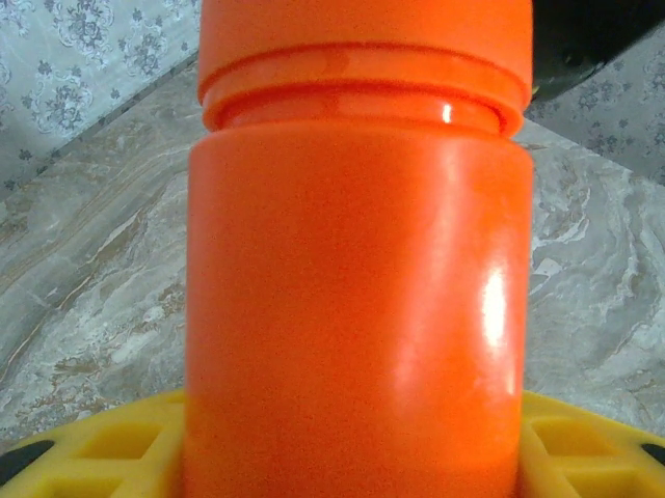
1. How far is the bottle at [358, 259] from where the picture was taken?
~2.0in
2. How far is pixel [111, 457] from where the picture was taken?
~2.6in
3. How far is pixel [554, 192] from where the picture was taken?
~20.0in
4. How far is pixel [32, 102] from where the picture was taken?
~14.9in
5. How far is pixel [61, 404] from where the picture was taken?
~12.1in
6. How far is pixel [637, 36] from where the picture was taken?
~3.9in
